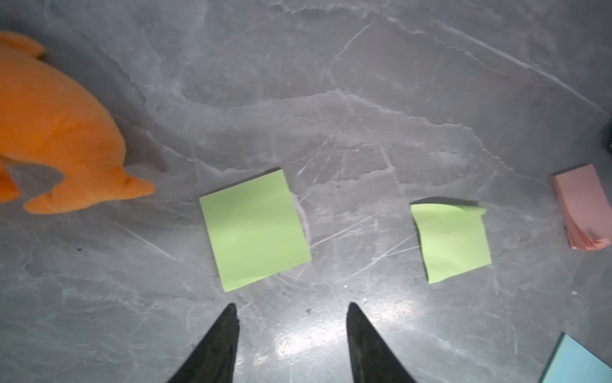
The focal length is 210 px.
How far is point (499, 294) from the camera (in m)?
0.216
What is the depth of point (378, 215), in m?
0.203
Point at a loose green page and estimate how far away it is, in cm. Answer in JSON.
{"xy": [450, 241], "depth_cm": 21.0}
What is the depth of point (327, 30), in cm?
20.6
